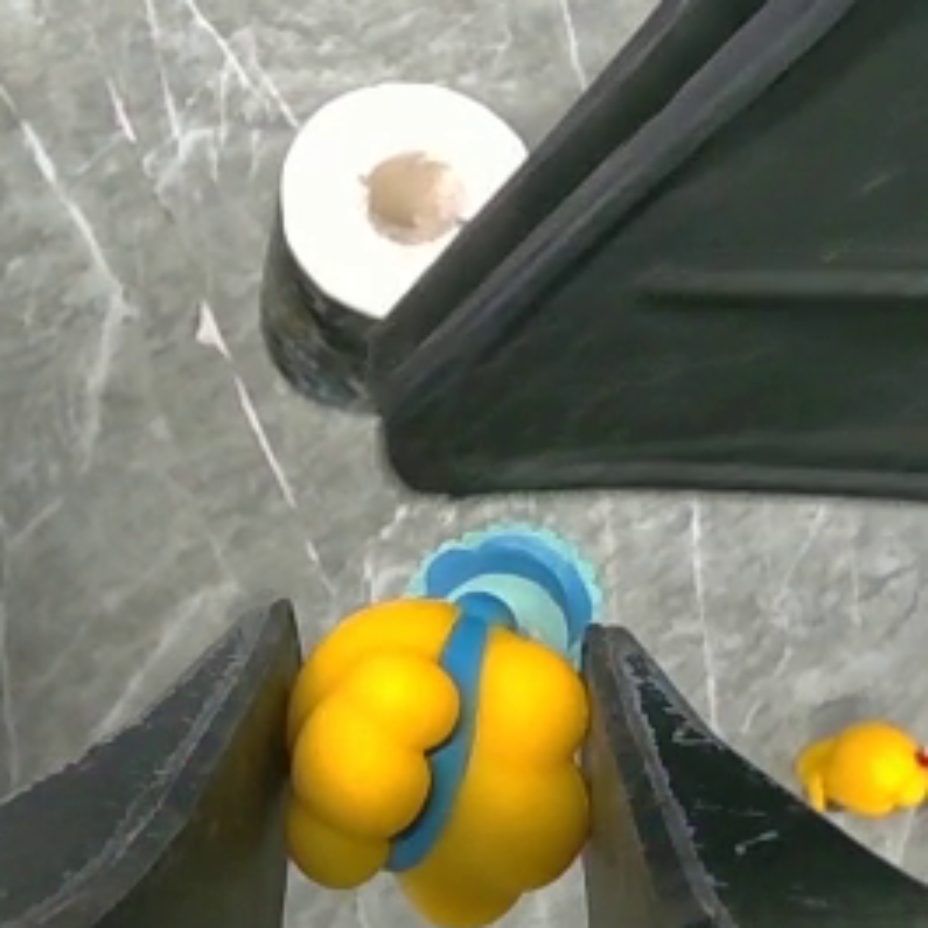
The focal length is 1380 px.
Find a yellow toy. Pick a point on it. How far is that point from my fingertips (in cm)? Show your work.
Where the fingertips would meet: pixel (448, 648), depth: about 14.9 cm
Yellow toy: pixel (870, 772), depth: about 54.2 cm
Ahead = object depth - fingertip depth = 54.2 - 14.9 = 39.3 cm
Right of the fingertips: about 15.1 cm
Down from the fingertips: about 9.6 cm
Distance = sqrt(ahead^2 + right^2 + down^2) = sqrt(39.3^2 + 15.1^2 + 9.6^2) = 43.2 cm
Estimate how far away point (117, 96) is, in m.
0.612
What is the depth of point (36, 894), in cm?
7.6
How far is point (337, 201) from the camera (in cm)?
50.3
